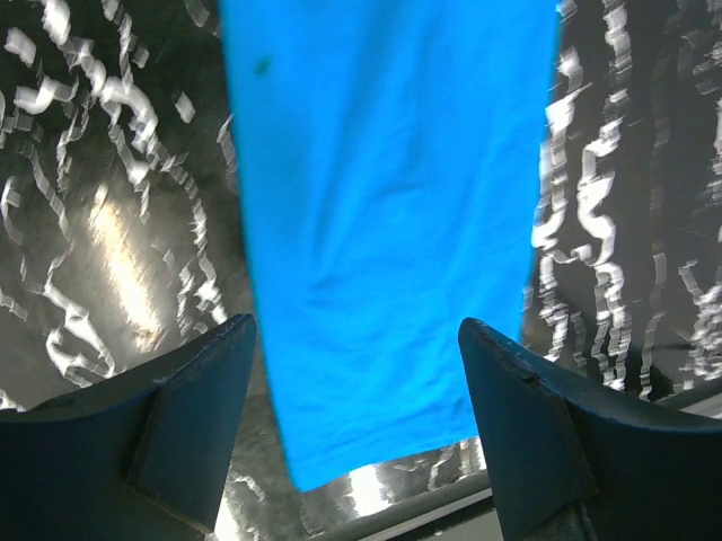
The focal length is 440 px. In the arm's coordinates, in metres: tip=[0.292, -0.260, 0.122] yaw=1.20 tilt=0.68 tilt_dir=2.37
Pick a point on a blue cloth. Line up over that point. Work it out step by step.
Blue cloth: at (389, 121)
Going straight down, the gripper lands at: (300, 262)
Offset right in the picture ≈ 0.050 m
Offset up in the picture ≈ 0.078 m
Picture right, in the arm's axes = (cos(yaw), sin(yaw)) = (cos(1.20), sin(1.20)) = (0.362, 0.932)
Picture up, in the arm's axes = (-sin(yaw), cos(yaw)) = (-0.932, 0.362)
Move = offset right × picture right + offset up × picture up = 0.050 × (0.362, 0.932) + 0.078 × (-0.932, 0.362) = (-0.055, 0.075) m
New position = tip + move = (0.292, -0.260) + (-0.055, 0.075) = (0.237, -0.185) m
Distance to move = √((-0.055)² + 0.075²) = 0.093 m
Lined up already (within 0.02 m)? 0.093 ≥ 0.02, so no
